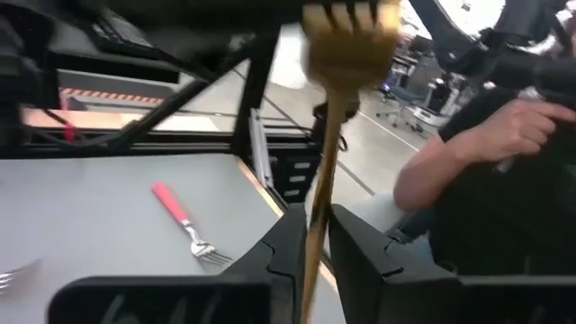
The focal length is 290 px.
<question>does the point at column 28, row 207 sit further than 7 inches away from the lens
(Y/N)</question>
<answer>Y</answer>
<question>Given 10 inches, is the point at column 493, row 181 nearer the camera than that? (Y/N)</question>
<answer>N</answer>
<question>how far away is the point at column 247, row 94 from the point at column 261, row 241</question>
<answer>My estimate is 20.0 inches.</answer>
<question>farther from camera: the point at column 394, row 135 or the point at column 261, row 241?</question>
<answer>I'd go with the point at column 394, row 135.</answer>
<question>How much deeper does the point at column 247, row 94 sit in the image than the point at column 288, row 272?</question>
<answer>By about 19.4 inches.</answer>
